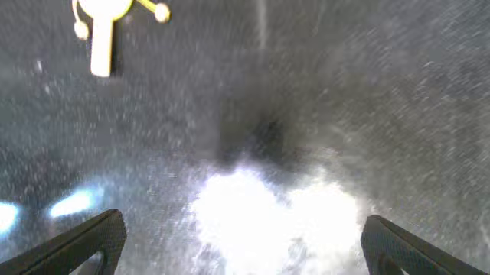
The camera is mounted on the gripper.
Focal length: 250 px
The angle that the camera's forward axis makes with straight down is 4 degrees.
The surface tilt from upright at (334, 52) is 90 degrees.
